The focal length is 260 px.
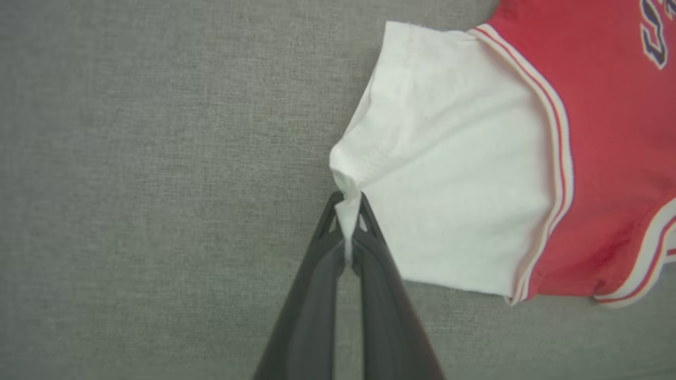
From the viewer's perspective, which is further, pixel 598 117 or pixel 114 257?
pixel 598 117

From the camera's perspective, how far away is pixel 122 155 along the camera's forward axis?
0.130 m

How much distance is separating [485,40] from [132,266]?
0.228 metres

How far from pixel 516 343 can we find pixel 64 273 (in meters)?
0.247

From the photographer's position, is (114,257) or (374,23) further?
(374,23)

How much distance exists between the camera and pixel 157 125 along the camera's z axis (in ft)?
0.436

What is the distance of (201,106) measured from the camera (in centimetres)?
13.6

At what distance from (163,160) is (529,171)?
7.68 inches

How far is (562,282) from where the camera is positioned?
14.7 cm

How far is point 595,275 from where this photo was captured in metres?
0.146

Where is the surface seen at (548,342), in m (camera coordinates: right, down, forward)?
(0.124, 0.095, 0.144)

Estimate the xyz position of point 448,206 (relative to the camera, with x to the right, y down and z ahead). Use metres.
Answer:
(0.059, 0.013, 0.135)

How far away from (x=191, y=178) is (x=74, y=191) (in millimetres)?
60

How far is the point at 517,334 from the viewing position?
5.63 inches

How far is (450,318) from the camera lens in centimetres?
14.1

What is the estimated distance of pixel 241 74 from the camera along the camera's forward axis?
140mm

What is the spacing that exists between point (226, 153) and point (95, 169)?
6.7 cm

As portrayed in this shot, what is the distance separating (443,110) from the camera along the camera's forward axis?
0.139 metres

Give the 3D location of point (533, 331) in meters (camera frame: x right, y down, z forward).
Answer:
(0.114, 0.087, 0.144)

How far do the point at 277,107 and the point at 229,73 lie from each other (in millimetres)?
33
